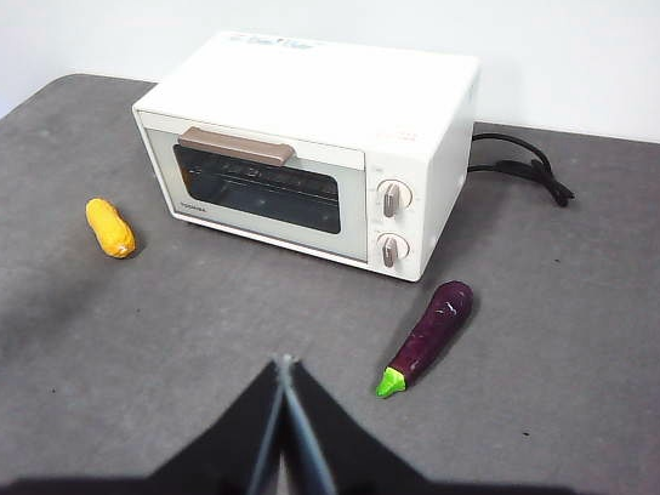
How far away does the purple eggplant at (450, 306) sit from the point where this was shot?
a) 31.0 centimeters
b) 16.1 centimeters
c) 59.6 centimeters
c)
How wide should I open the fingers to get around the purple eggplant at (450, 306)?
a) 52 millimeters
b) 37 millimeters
b)
